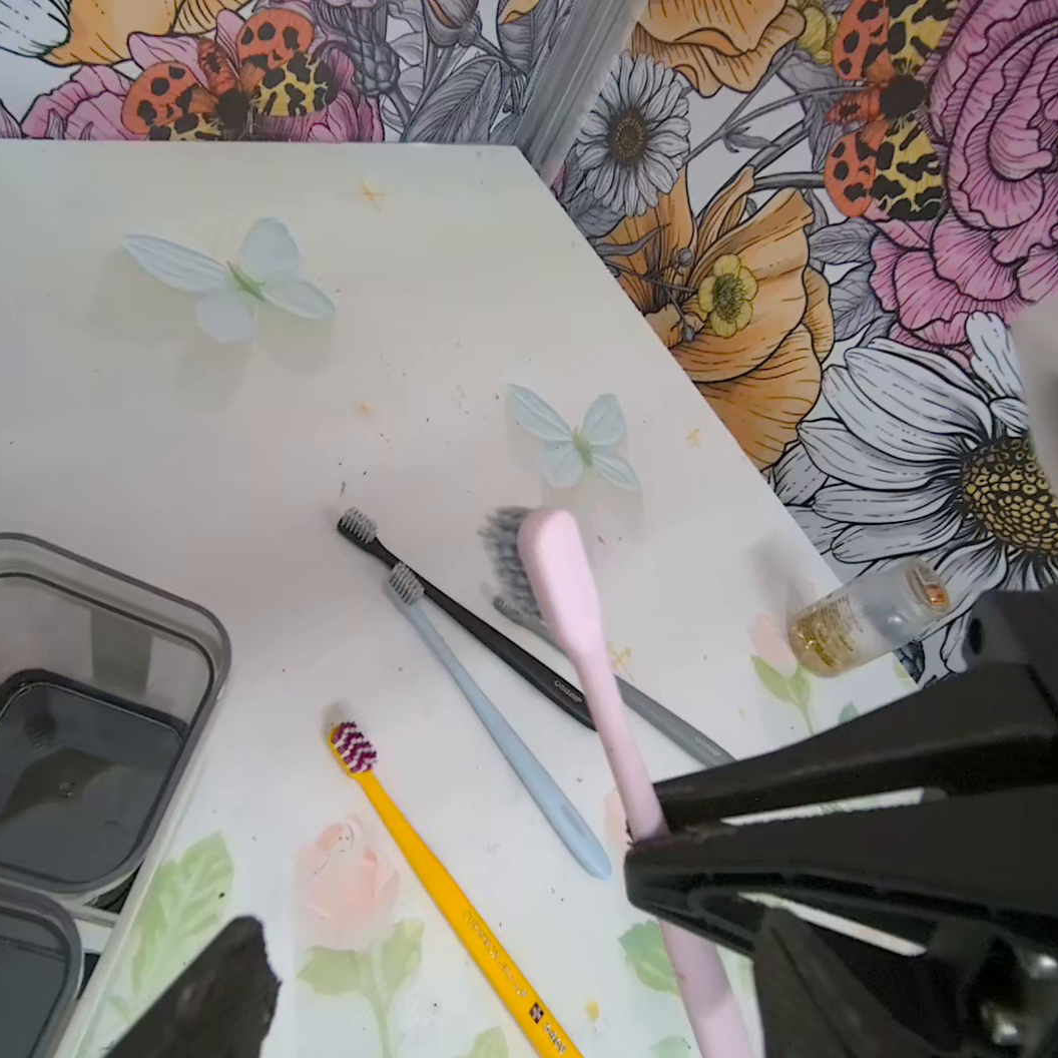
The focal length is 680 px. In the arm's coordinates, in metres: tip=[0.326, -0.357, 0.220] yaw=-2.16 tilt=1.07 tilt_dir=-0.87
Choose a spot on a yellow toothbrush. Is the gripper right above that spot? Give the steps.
Yellow toothbrush: pixel (452, 899)
Going straight down, the gripper lands at: (267, 985)
Offset right in the picture ≈ 0.073 m
Offset up in the picture ≈ 0.031 m
Picture right, in the arm's axes = (cos(yaw), sin(yaw)) = (cos(-2.16), sin(-2.16)) = (-0.556, -0.831)
Picture up, in the arm's axes = (-sin(yaw), cos(yaw)) = (0.831, -0.556)
Move = offset right × picture right + offset up × picture up = 0.073 × (-0.556, -0.831) + 0.031 × (0.831, -0.556) = (-0.015, -0.078) m
Goal = tip + move = (0.326, -0.357) + (-0.015, -0.078) = (0.311, -0.435) m
Distance to move = √((-0.015)² + (-0.078)²) = 0.079 m
Lined up (within 0.02 m)? 0.079 ≥ 0.02, so no
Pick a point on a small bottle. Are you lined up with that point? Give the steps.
Small bottle: pixel (865, 616)
Going straight down, the gripper lands at: (267, 985)
Offset right in the picture ≈ 0.342 m
Offset up in the picture ≈ 0.202 m
Picture right, in the arm's axes = (cos(yaw), sin(yaw)) = (cos(-2.16), sin(-2.16)) = (-0.556, -0.831)
Picture up, in the arm's axes = (-sin(yaw), cos(yaw)) = (0.831, -0.556)
Move = offset right × picture right + offset up × picture up = 0.342 × (-0.556, -0.831) + 0.202 × (0.831, -0.556) = (-0.022, -0.397) m
Goal = tip + move = (0.326, -0.357) + (-0.022, -0.397) = (0.304, -0.754) m
Distance to move = √((-0.022)² + (-0.397)²) = 0.398 m
Lined up (within 0.02 m)? 0.398 ≥ 0.02, so no
